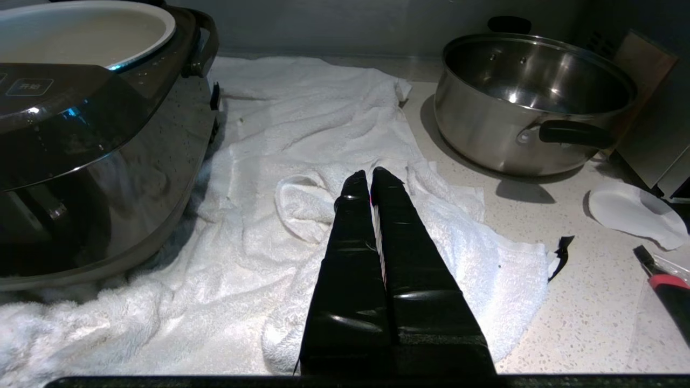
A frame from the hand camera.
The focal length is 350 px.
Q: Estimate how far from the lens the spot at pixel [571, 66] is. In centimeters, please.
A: Roughly 52 centimeters.
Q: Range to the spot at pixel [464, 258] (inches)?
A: Roughly 13 inches.
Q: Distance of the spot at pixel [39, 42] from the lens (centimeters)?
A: Roughly 41 centimeters.
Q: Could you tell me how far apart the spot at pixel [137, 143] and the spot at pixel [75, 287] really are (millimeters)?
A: Roughly 161 millimeters.
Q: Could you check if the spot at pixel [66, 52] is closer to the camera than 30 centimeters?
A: No.
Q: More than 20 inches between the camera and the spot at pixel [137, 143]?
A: No.
